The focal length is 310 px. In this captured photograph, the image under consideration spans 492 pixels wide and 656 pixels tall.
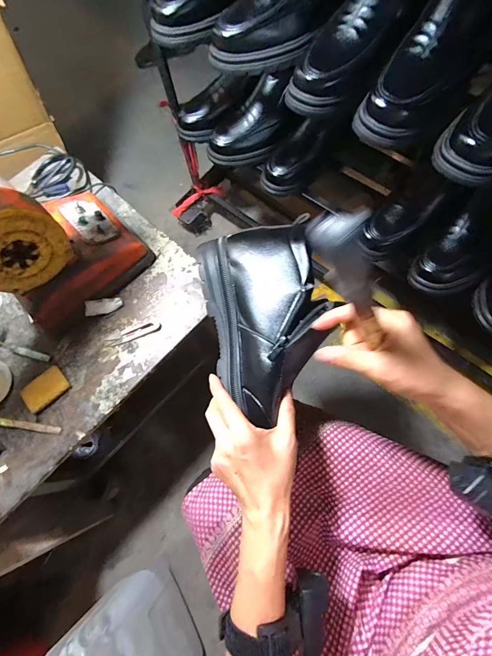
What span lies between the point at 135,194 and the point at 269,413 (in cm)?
116.7

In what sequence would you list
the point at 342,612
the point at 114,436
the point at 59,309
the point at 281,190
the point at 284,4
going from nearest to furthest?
the point at 342,612 < the point at 284,4 < the point at 59,309 < the point at 281,190 < the point at 114,436

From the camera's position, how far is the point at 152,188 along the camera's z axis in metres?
1.205

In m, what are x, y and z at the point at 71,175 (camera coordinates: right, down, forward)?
(-0.377, -0.330, 0.670)

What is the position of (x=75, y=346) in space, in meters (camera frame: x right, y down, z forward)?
(-0.312, 0.033, 0.568)

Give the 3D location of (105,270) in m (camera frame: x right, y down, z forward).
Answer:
(-0.251, -0.102, 0.552)

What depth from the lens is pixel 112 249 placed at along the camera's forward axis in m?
0.545

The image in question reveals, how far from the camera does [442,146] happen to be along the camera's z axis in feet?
1.247

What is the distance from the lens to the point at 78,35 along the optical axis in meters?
1.681

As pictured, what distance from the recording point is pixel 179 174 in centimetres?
119.7

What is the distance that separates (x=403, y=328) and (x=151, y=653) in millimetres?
685

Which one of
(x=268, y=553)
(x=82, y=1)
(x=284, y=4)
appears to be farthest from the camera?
(x=82, y=1)

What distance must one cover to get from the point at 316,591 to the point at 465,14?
0.656 metres

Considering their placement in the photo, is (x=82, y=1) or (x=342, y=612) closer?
(x=342, y=612)

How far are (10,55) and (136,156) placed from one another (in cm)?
62.1

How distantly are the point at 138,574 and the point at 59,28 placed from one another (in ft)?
8.002

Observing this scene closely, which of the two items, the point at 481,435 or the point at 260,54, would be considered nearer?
the point at 481,435

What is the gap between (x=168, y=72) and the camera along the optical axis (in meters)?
0.684

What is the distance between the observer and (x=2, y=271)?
0.432m

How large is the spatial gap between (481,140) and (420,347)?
0.875 ft

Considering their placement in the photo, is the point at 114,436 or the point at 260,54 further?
the point at 114,436

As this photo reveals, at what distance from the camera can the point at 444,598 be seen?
1.062 feet

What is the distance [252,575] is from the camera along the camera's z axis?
27.9 centimetres
